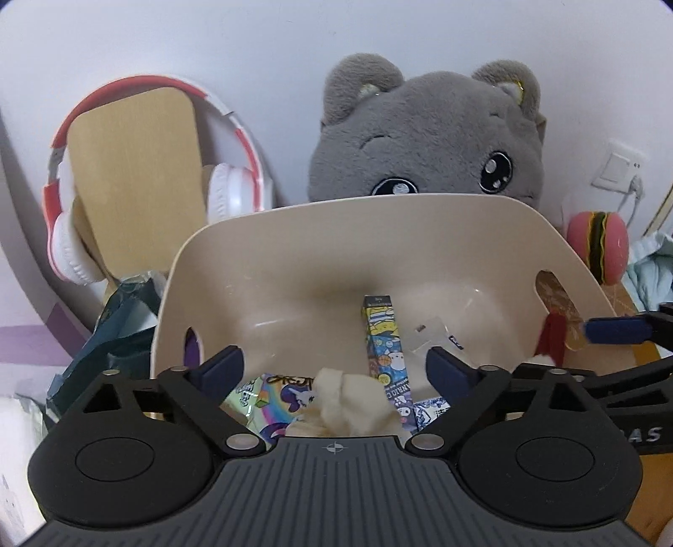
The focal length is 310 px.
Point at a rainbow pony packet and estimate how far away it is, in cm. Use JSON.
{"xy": [278, 400], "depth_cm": 18.4}
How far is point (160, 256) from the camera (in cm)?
28.5
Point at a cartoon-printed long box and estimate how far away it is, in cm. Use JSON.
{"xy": [383, 337], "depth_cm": 27.2}
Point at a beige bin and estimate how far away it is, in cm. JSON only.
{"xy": [295, 253], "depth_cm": 25.5}
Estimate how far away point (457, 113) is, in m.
0.229
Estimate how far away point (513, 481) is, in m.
0.044
